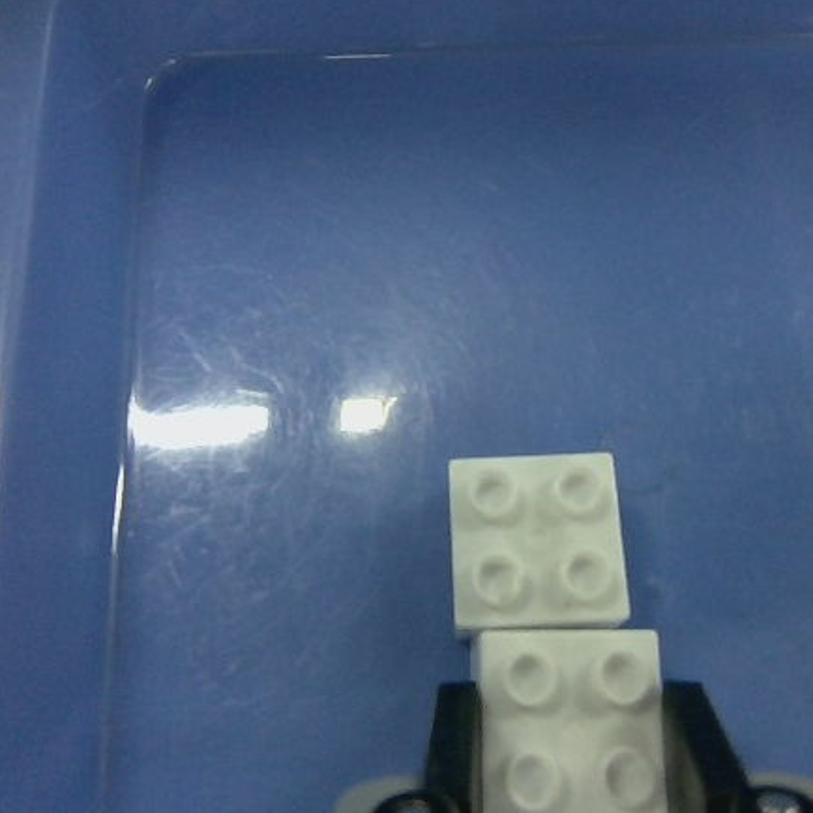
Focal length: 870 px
Q1. need width of the block seen at (536, 536)
Roughly is fine.
A1. 31 mm

Q2. From where this photo was taken, how far away is the block seen at (536, 536)? Roughly is fine.
A2. 161 mm

